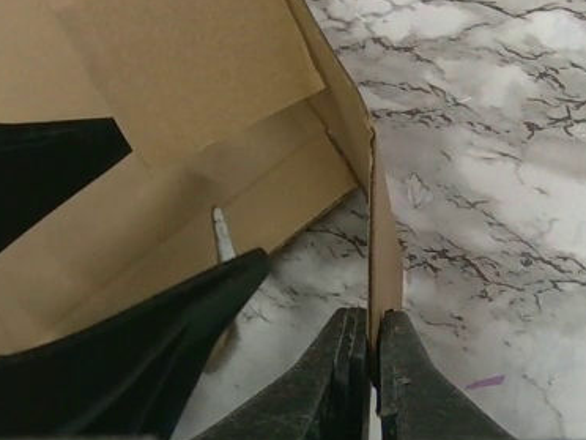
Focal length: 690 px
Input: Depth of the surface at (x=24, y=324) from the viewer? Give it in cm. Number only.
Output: 26.5
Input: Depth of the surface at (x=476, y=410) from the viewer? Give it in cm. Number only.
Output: 8.5
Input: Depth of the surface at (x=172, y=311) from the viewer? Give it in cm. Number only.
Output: 17.7
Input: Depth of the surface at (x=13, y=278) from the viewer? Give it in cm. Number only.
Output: 27.2
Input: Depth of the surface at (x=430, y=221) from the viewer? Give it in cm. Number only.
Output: 21.9
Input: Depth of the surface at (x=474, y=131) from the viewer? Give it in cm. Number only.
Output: 22.1
